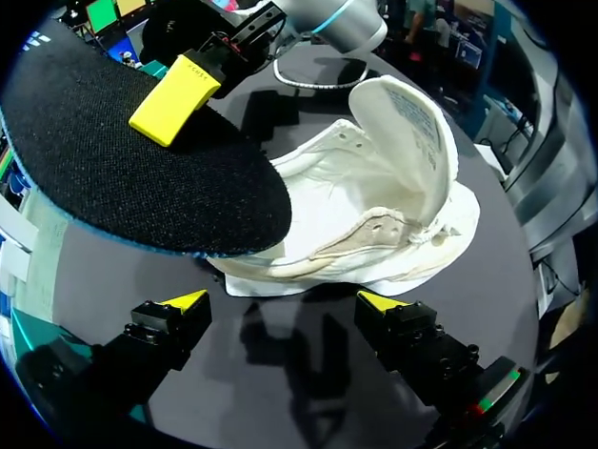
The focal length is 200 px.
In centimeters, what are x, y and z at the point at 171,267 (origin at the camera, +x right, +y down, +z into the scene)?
(-14.8, 5.1, 19.8)

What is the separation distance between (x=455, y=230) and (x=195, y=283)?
0.25 m

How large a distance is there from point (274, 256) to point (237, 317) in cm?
10.3

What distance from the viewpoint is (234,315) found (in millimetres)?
175

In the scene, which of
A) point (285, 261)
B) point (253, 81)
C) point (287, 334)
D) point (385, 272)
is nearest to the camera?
point (285, 261)

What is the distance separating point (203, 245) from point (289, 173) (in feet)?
0.35

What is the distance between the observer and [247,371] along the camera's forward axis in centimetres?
14.8

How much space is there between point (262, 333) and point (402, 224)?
0.496 feet

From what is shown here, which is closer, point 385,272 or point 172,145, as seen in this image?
point 172,145

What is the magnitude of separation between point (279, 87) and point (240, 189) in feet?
1.36

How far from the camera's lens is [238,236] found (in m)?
0.08

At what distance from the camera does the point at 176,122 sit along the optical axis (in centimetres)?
6.2

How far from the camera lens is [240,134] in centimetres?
10.6

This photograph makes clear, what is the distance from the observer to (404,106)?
71 mm

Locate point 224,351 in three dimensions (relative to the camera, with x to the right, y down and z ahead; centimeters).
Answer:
(-7.1, 12.3, 15.7)

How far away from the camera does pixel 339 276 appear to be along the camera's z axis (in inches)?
4.95

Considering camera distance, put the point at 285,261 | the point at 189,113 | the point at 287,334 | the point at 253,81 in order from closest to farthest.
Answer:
the point at 189,113, the point at 285,261, the point at 287,334, the point at 253,81

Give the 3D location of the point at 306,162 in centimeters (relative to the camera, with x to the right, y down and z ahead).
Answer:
(0.6, -4.8, 15.0)

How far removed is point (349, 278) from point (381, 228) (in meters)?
0.05

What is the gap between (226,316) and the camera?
17.4cm

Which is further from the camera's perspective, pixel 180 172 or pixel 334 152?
pixel 334 152

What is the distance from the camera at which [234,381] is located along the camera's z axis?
0.14 meters

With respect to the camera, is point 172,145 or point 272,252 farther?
point 272,252
